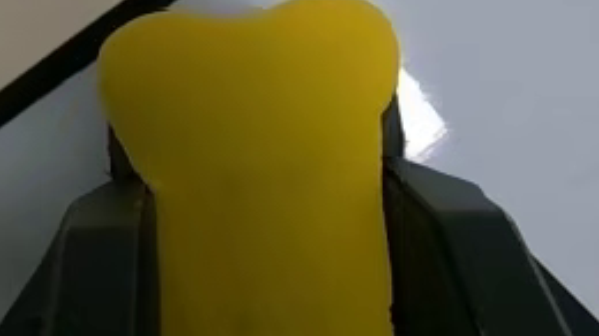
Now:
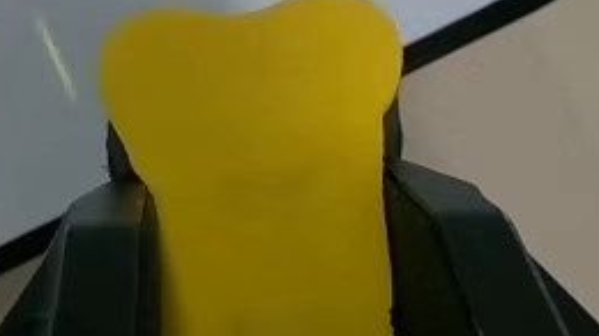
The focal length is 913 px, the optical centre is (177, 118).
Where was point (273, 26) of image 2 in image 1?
moved
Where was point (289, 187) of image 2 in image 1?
moved
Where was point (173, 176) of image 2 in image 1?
moved
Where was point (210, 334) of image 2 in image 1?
moved
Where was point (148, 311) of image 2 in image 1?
on the gripper
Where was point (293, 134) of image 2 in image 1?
moved
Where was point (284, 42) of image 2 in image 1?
moved
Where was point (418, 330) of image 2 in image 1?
on the gripper
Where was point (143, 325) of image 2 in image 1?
on the gripper
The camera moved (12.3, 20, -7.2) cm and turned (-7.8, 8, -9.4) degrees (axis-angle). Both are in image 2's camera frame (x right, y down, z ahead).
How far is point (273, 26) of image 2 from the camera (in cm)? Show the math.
Same point in image 1: it moved, so can't triangulate
Depth by eye ~ 10.1 cm
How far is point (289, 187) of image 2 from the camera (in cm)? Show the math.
Same point in image 1: it moved, so can't triangulate
Depth by eye ~ 8.9 cm
